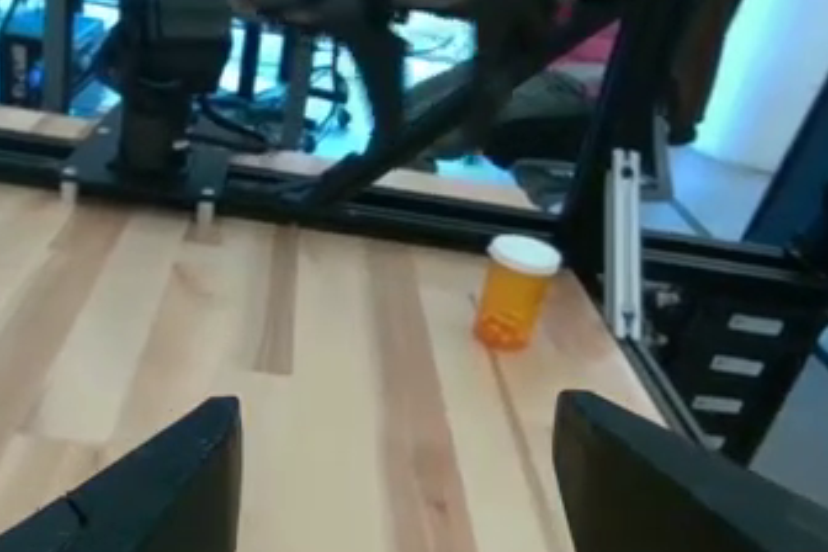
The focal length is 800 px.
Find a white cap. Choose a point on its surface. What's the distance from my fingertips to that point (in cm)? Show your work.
Where the fingertips would meet: at (397, 430), depth ≈ 11.0 cm
White cap: at (521, 255), depth ≈ 51.9 cm
Ahead = object depth - fingertip depth = 51.9 - 11.0 = 40.9 cm
Right of the fingertips ≈ 11.8 cm
Down from the fingertips ≈ -4.2 cm
Total distance = √(ahead² + right² + down²) = √(40.9² + 11.8² + (-4.2)²) = 42.8 cm
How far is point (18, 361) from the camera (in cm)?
43.4
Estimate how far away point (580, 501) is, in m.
0.097
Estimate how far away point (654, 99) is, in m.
0.611
